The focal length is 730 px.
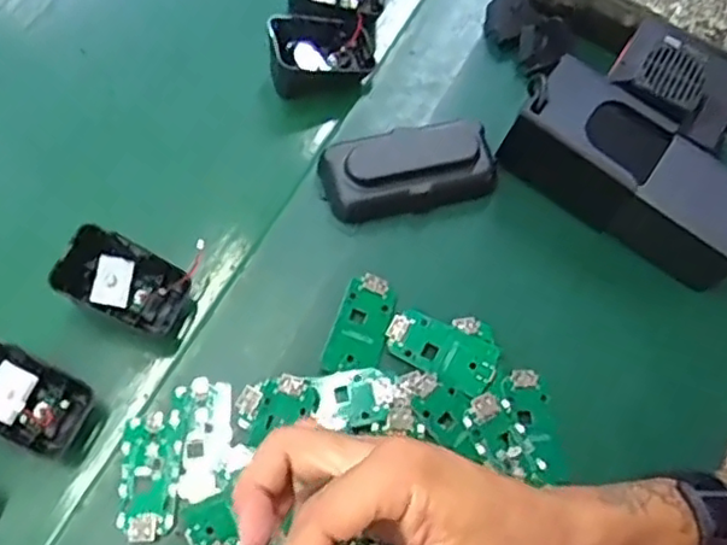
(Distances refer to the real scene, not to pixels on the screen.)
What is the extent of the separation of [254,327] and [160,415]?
0.239 ft

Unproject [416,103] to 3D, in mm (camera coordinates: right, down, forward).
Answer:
(36, -114, 491)

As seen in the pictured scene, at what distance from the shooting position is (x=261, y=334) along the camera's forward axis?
428mm

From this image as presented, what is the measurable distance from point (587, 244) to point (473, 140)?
0.333 feet

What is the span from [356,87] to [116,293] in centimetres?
21.3

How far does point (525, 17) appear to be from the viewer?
49.8 centimetres

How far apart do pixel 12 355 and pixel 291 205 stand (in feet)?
0.580

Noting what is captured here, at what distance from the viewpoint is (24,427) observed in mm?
385

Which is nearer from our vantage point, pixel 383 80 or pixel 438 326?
pixel 438 326

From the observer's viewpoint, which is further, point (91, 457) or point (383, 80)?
point (383, 80)

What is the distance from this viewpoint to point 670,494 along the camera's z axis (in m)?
0.333

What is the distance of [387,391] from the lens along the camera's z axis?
39.6 cm

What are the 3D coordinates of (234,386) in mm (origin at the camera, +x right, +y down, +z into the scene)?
(-72, 64, 411)

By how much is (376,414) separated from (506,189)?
173 millimetres

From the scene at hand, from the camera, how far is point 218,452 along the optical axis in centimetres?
38.8

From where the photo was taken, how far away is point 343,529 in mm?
271

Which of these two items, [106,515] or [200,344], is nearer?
[106,515]

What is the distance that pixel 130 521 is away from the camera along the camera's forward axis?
1.217 feet

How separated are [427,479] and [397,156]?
22.0 cm

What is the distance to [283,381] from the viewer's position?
0.395 meters

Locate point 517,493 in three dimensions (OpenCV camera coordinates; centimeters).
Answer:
(6.2, 8.8, 29.2)

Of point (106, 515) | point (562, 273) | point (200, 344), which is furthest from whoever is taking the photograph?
point (562, 273)

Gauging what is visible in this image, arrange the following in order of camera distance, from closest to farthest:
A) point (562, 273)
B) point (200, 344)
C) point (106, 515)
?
point (106, 515) < point (200, 344) < point (562, 273)
